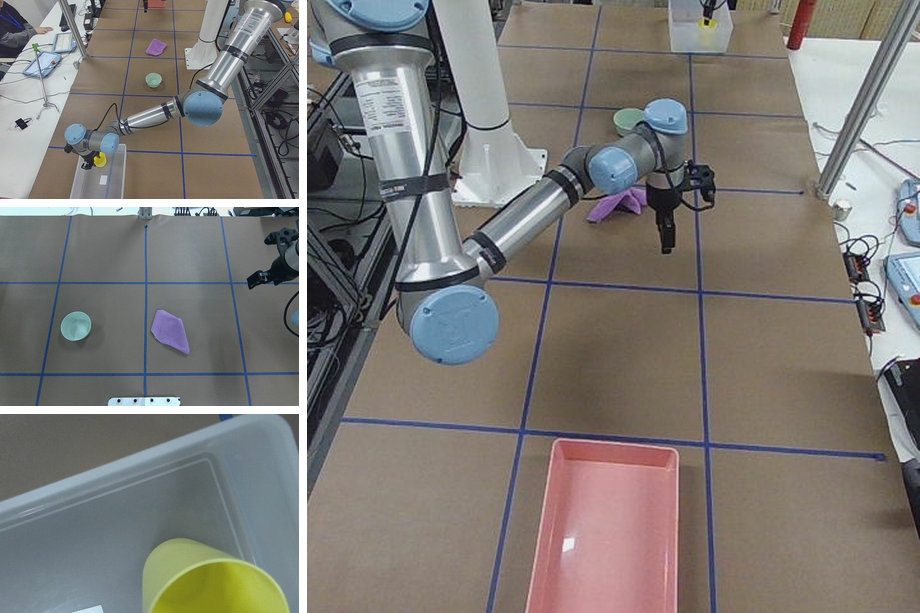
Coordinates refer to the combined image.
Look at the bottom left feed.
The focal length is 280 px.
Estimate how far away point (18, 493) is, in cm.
23.3
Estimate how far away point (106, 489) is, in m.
0.23
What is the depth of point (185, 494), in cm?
22.4
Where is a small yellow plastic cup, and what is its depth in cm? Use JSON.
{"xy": [215, 587], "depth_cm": 21.0}
